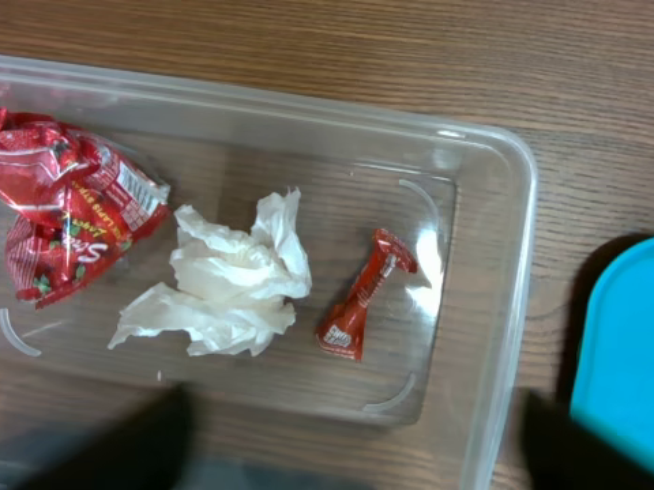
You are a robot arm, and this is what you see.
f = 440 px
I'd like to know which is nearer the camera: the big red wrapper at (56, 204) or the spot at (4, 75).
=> The spot at (4, 75)
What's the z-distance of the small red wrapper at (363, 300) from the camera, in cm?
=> 25.5 cm
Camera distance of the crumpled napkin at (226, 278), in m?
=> 0.233 m
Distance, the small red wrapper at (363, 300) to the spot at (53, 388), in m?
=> 0.217 m
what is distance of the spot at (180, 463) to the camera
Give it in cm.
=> 8.7 cm
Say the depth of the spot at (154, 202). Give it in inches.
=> 10.5 in
